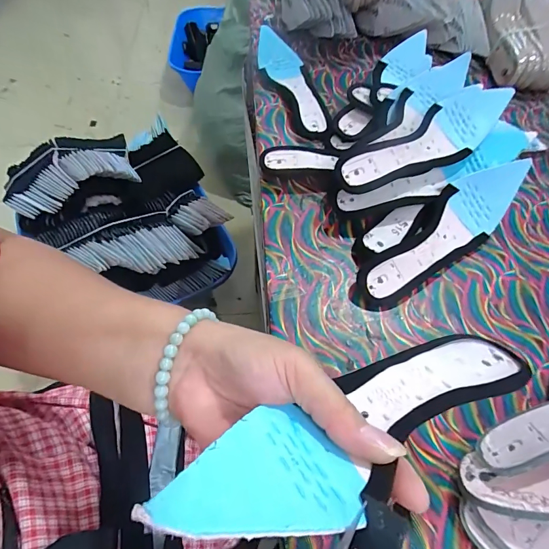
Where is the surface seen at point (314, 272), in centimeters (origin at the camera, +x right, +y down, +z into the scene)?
(4.2, -0.2, 38.3)

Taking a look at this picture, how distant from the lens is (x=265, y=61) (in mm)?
588

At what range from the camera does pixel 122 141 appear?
1.085 m

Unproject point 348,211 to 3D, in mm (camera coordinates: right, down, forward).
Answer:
(82, -70, 408)

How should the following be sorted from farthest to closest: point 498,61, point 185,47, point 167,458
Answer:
point 185,47 → point 498,61 → point 167,458

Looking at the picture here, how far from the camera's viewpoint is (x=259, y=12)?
0.728 m

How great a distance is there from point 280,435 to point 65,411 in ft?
1.000

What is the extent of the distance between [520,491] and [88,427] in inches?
14.65

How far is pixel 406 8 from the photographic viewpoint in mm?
609

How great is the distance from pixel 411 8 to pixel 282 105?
295 millimetres

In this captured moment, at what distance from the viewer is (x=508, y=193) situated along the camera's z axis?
1.335 feet

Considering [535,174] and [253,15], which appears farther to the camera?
[253,15]

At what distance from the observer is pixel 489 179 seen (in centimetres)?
40.9

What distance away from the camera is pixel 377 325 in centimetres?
35.4

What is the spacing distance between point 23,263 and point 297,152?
1.038ft

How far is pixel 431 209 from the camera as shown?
1.347 feet

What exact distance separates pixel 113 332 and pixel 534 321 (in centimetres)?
38.4

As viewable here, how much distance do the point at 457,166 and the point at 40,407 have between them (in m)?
0.530

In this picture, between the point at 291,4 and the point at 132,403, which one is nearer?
the point at 132,403

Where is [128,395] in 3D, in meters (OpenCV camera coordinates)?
(-0.089, 0.073, 0.221)

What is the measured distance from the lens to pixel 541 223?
17.14 inches

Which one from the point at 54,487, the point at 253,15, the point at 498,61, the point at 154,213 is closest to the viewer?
the point at 54,487

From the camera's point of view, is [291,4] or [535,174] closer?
[535,174]
